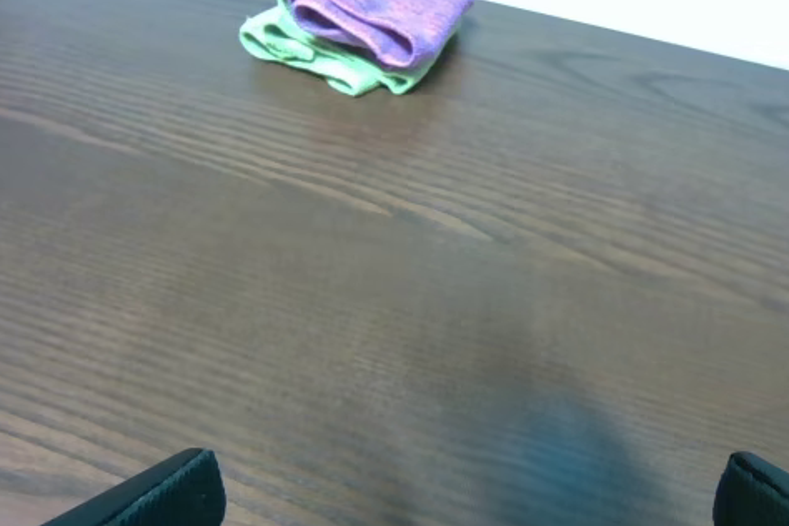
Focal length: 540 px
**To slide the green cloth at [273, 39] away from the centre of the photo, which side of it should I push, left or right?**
Right.

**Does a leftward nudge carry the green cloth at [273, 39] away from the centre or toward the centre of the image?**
Away from the centre.

